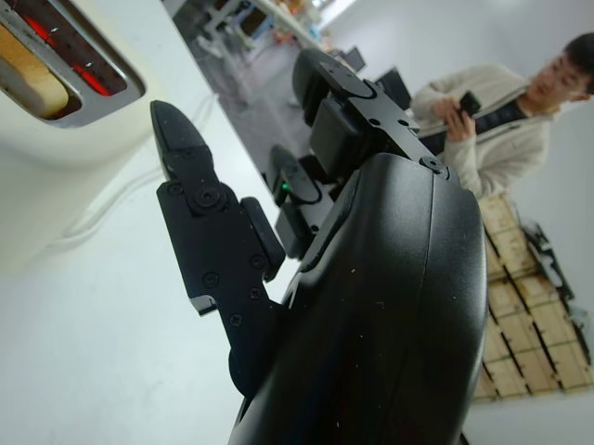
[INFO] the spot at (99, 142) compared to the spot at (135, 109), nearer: The spot at (99, 142).
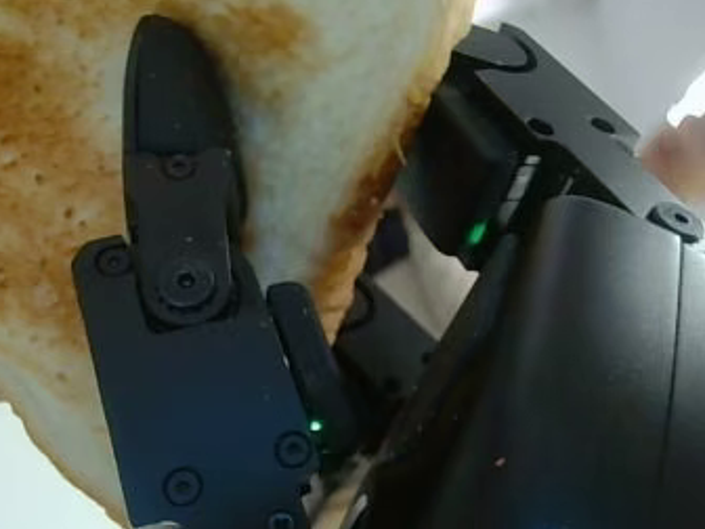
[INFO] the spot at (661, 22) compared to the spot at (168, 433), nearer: The spot at (168, 433).
